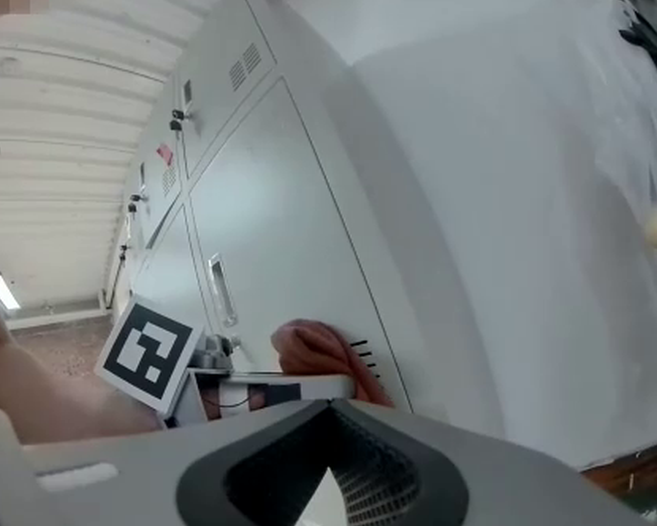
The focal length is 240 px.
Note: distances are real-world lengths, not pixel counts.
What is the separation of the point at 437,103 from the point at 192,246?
2.099ft

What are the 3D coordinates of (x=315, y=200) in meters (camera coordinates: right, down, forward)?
(-0.012, -0.060, 0.228)

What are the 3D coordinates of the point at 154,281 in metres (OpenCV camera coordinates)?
(-0.438, 0.039, 0.526)

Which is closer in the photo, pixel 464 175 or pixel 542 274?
pixel 542 274

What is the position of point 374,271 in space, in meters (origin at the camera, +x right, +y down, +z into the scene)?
(0.038, 0.007, 0.195)

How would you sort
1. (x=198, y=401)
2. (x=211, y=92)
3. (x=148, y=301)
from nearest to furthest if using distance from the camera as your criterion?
(x=198, y=401) → (x=148, y=301) → (x=211, y=92)

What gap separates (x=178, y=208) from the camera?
0.42m

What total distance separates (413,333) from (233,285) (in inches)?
9.39

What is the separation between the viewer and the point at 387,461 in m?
0.06

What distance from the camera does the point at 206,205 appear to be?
1.151ft

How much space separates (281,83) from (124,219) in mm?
2798

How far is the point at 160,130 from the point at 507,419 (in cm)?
111.4

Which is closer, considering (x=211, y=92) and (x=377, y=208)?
(x=377, y=208)

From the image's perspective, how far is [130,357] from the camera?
0.412 feet

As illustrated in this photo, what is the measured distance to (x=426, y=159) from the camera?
1.766 ft

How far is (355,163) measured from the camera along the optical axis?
20.3cm

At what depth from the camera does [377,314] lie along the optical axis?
19.4 centimetres

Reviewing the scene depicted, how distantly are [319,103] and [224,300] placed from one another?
277 millimetres

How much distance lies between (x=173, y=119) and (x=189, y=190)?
153 millimetres

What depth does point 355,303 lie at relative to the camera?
0.673ft

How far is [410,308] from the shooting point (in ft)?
0.58

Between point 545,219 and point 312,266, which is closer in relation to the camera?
point 312,266

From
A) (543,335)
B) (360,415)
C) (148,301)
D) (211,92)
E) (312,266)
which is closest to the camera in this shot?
(360,415)
